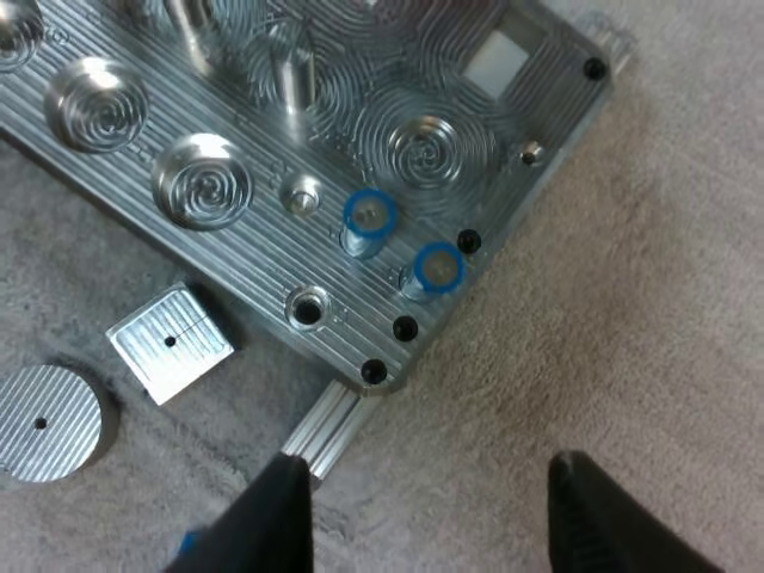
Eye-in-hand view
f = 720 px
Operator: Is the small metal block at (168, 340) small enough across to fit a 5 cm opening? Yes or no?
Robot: Yes.
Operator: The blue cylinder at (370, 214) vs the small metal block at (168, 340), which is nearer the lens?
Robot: The blue cylinder.
